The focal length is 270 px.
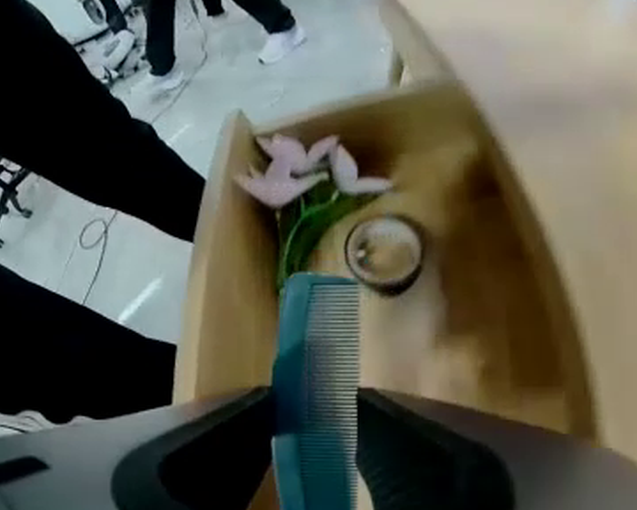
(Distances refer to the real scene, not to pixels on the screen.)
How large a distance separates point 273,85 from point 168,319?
96.3cm

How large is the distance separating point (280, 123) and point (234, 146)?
0.044 meters

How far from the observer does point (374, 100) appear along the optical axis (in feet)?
0.596

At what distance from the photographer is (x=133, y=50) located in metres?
1.555

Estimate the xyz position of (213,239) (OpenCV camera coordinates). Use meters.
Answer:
(-0.064, -0.009, 0.155)

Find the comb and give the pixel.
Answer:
(315,401)

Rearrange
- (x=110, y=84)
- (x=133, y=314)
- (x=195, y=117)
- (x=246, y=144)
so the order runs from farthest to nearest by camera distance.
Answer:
(x=110, y=84), (x=195, y=117), (x=133, y=314), (x=246, y=144)

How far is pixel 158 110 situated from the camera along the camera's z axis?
1.163m

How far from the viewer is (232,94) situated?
3.398 feet

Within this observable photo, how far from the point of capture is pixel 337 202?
0.203 m

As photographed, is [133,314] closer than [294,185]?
No

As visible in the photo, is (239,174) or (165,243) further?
(165,243)

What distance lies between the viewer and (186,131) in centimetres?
99.8

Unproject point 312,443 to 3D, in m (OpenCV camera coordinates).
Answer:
(-0.002, 0.071, 0.088)

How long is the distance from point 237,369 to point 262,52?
1435 mm

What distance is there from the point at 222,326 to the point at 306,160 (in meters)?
0.132

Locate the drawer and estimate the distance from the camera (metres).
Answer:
[207, 273], 0.146 metres

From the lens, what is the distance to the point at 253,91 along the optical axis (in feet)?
3.304

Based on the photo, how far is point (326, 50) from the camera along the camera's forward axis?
3.407 ft
